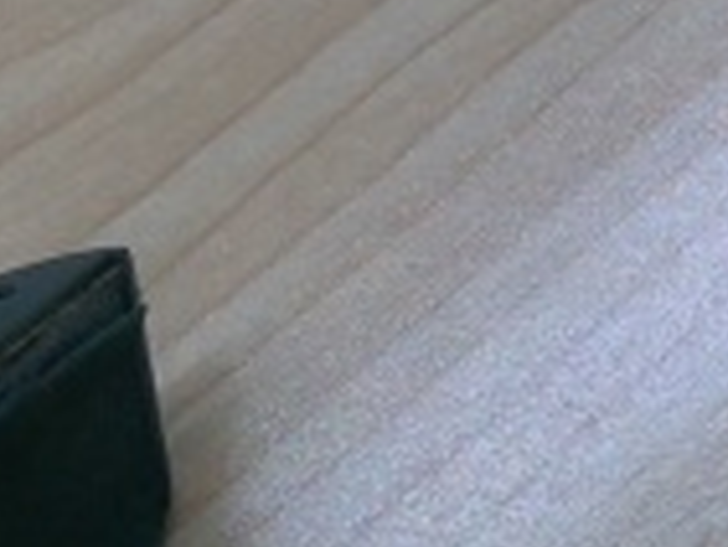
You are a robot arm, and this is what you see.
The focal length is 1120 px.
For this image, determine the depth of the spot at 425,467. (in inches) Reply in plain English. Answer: The estimated depth of the spot at 425,467 from the camera is 3.9 in.
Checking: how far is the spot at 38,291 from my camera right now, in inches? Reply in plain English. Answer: Looking through the camera, the spot at 38,291 is about 3.2 in away.
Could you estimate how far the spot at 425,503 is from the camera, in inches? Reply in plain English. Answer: The spot at 425,503 appears at a camera distance of 3.9 in.
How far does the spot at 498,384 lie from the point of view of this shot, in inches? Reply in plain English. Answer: The range from the camera to the spot at 498,384 is 4.0 in.
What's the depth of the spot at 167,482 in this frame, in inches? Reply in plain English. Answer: The spot at 167,482 lies at roughly 4.0 in from the camera.
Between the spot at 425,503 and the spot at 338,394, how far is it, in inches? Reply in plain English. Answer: Measured in 3D, the distance from the spot at 338,394 to the spot at 425,503 is 0.5 in.
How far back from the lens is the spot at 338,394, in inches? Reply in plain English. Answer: By my estimate, the spot at 338,394 is 4.1 in from the camera.
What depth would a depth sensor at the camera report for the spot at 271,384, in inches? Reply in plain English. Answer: The camera sees the spot at 271,384 at a depth of 4.2 in.
